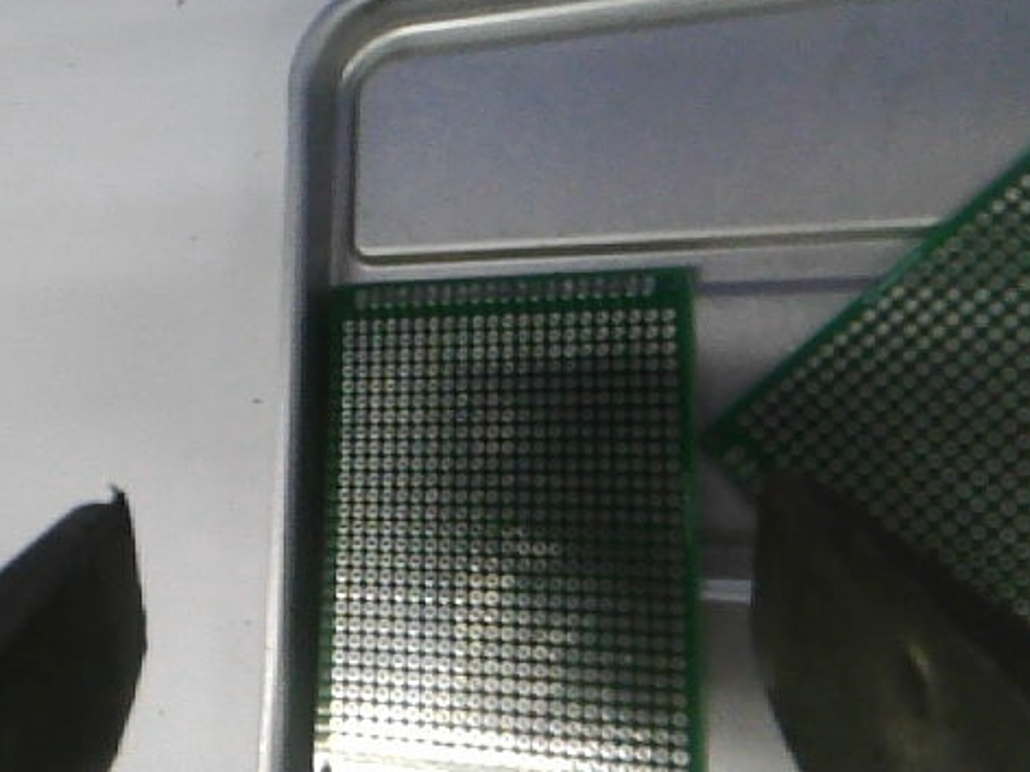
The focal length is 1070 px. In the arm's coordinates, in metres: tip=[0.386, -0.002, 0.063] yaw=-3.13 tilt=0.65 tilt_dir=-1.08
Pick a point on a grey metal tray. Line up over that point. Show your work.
Grey metal tray: pixel (749, 103)
Spot straight below the gripper: (568, 549)
Gap right in the picture ≈ 0.032 m
Gap up in the picture ≈ 0.068 m
Picture right, in the arm's axes = (cos(yaw), sin(yaw)) = (cos(-3.13), sin(-3.13)) = (-1.000, -0.012)
Picture up, in the arm's axes = (-sin(yaw), cos(yaw)) = (0.012, -1.000)
Move = gap right · picture right + gap up · picture up = 0.032 · (-1.000, -0.012) + 0.068 · (0.012, -1.000) = (-0.031, -0.068) m
Goal = tip + move = (0.386, -0.002) + (-0.031, -0.068) = (0.355, -0.070) m
Distance to move = √((-0.031)² + (-0.068)²) = 0.075 m
Lined up before the move (within 0.02 m)? 0.075 ≥ 0.02, so no
